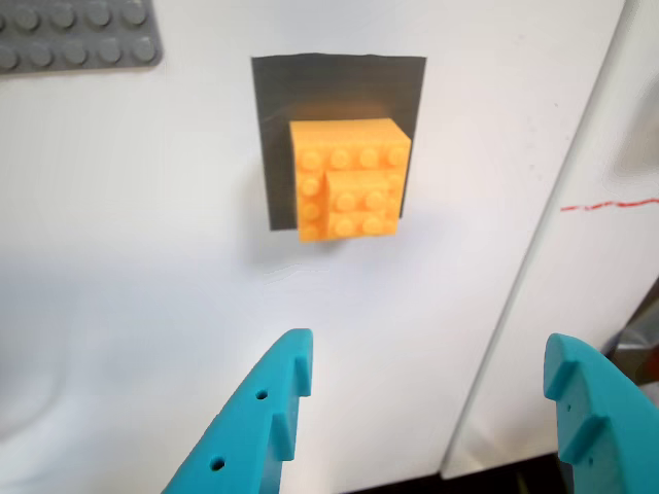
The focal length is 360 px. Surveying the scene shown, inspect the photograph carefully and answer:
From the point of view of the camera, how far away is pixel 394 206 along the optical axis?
0.11 meters

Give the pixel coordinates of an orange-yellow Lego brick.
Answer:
[349,180]
